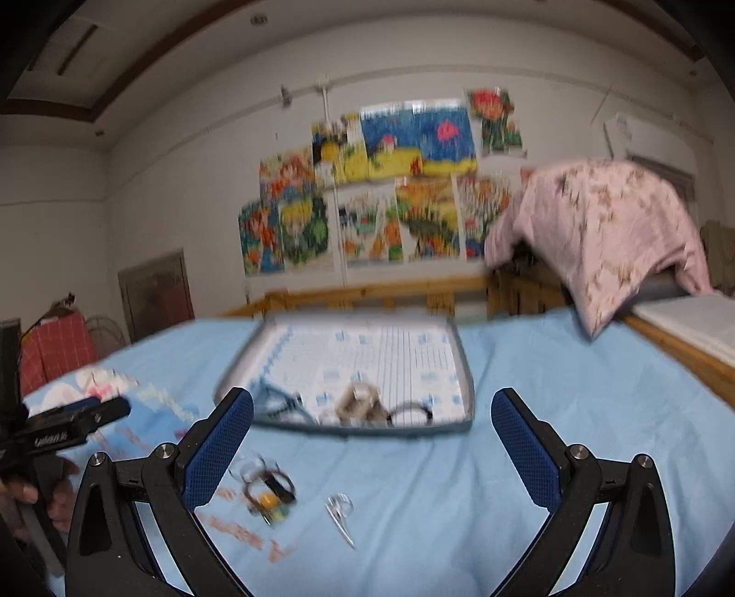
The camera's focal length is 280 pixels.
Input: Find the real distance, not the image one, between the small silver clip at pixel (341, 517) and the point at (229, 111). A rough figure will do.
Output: About 1856 mm
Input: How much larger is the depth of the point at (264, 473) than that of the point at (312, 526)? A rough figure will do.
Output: About 67 mm
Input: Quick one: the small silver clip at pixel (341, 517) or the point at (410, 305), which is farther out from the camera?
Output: The point at (410, 305)
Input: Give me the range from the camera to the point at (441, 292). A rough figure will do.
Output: About 1202 mm
